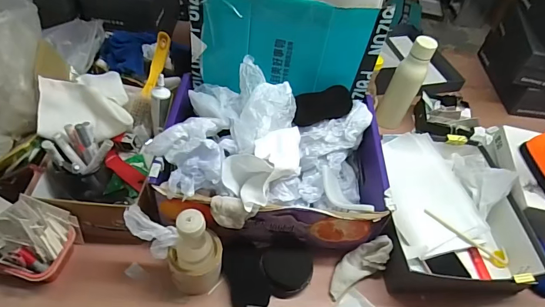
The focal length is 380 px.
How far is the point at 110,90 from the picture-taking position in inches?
30.30

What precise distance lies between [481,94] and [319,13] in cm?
71.8

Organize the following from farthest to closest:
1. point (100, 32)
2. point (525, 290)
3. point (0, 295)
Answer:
point (100, 32), point (525, 290), point (0, 295)

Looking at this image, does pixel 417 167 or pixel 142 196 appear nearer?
pixel 142 196

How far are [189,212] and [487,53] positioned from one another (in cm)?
107.0

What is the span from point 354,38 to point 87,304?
0.642 m

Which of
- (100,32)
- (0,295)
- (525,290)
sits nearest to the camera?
(0,295)

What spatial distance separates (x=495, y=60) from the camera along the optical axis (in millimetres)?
1132

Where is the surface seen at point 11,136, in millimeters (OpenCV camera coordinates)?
(-484, -31, 688)

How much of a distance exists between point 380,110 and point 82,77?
0.683 m

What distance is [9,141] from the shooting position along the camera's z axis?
2.247 feet

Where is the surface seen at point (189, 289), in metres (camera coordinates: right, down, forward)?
(-0.139, 0.228, 0.629)

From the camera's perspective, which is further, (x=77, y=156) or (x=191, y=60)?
(x=191, y=60)

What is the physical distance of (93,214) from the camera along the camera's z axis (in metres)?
0.661

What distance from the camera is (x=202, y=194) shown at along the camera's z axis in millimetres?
624

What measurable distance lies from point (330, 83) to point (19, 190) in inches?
22.90

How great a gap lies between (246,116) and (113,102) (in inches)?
10.82

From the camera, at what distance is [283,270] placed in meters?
0.662

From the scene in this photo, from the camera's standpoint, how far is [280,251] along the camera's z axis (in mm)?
666

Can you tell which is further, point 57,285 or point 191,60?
point 191,60

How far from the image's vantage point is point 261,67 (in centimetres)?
73.9

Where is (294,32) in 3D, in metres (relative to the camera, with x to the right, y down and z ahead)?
(0.039, -0.219, 0.684)

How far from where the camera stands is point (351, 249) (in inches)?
27.09
